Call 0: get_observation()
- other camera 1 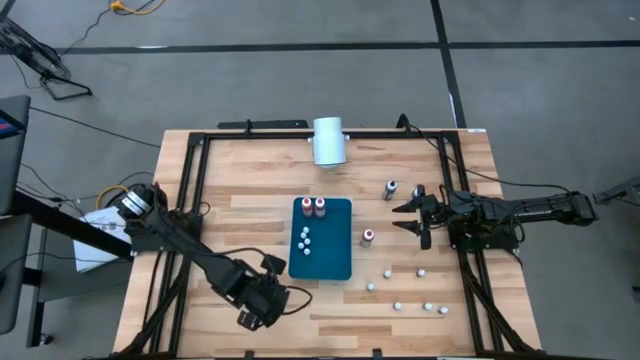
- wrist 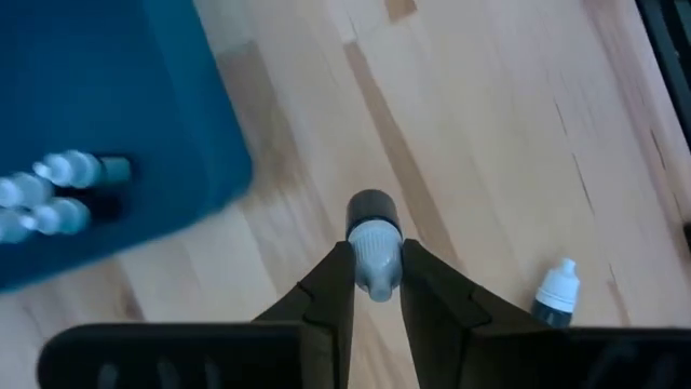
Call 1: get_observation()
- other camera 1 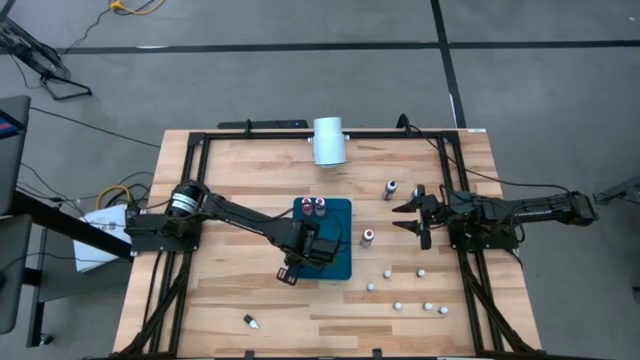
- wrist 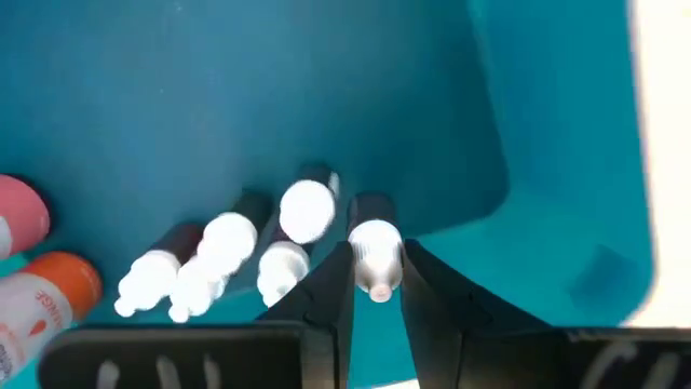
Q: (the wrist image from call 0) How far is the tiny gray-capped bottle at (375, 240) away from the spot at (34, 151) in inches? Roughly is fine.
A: 9 inches
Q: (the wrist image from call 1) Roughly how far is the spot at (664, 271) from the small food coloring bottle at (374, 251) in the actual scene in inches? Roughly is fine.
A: 6 inches
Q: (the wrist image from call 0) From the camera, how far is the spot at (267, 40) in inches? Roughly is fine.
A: 8 inches
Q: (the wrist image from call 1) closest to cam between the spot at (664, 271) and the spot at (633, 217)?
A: the spot at (633, 217)
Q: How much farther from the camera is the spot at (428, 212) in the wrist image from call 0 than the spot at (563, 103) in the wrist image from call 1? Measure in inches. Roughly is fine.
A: 4 inches
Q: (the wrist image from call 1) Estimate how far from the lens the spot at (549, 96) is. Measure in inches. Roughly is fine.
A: 4 inches
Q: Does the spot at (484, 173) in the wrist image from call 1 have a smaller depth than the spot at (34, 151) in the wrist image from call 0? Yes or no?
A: yes
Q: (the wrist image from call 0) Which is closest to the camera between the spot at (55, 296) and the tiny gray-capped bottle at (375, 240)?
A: the tiny gray-capped bottle at (375, 240)
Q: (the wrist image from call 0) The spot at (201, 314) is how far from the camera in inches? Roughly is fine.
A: 8 inches
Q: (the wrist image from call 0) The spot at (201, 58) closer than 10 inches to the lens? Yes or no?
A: yes
